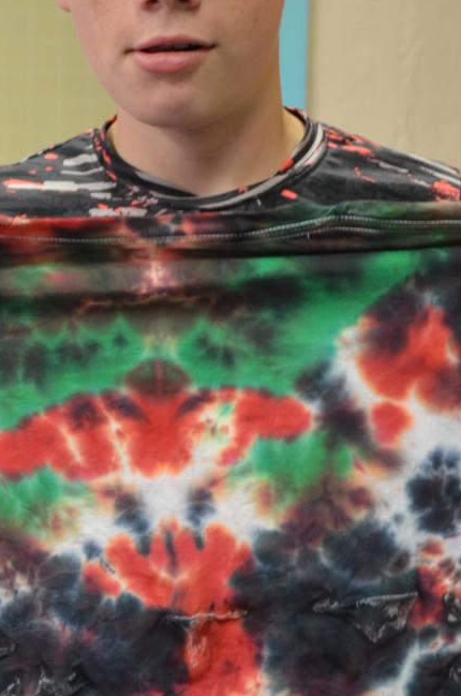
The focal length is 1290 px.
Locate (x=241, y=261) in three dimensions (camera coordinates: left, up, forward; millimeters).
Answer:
(-8, 62, 922)

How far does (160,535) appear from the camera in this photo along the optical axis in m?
0.90

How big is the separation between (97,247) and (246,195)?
13 cm

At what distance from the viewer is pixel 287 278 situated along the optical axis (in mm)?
927

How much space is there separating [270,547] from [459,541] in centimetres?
14

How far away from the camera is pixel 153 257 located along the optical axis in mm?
913

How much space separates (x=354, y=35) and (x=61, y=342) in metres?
2.80

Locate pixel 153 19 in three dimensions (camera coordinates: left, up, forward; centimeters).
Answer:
(5, 23, 90)

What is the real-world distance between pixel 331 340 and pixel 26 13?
3.15 m

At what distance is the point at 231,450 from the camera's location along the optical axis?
908 millimetres

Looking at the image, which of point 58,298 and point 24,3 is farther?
point 24,3

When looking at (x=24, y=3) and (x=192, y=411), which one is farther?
(x=24, y=3)

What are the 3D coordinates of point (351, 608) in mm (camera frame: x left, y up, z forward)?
(-84, -183, 911)

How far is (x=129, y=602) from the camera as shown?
893mm

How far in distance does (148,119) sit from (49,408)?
0.73 feet

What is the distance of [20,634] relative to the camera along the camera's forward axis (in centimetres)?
90

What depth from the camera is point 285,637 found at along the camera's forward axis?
90 centimetres

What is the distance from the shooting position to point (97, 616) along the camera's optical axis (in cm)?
89

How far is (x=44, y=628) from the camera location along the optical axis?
898 mm

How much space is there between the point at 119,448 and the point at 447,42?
2875 mm
